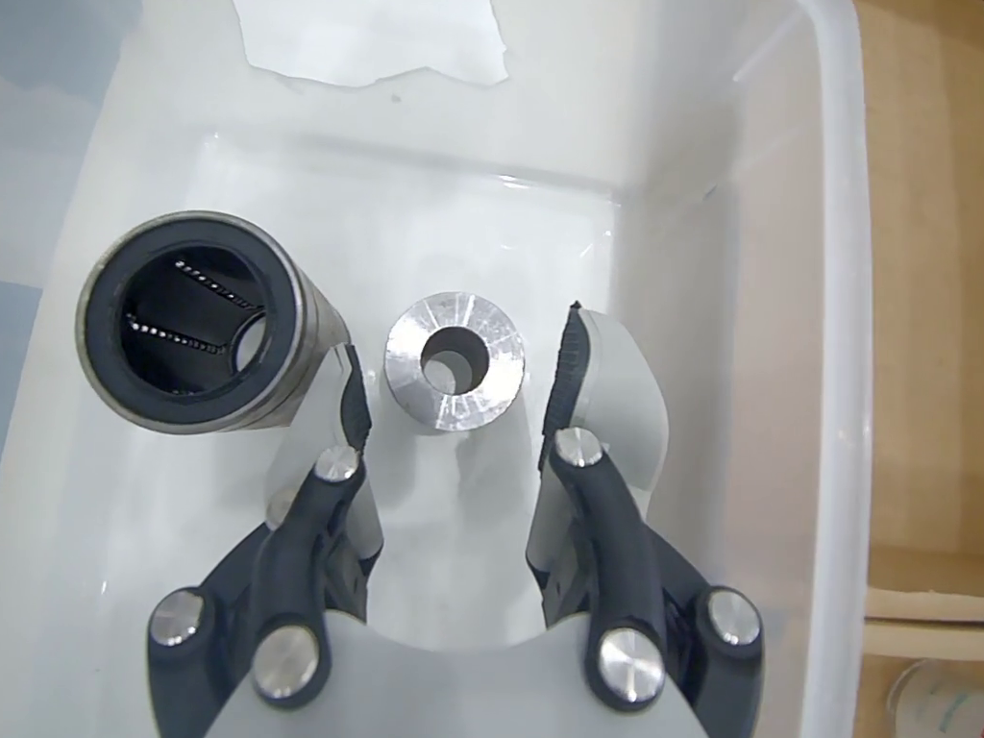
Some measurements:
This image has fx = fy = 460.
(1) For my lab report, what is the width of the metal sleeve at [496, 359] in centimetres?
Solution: 3.8cm
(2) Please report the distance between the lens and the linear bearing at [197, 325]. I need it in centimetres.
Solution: 13.7cm
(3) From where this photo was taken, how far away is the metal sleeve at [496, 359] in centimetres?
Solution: 12.6cm
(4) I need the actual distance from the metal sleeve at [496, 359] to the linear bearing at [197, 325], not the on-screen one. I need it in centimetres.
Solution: 9.1cm
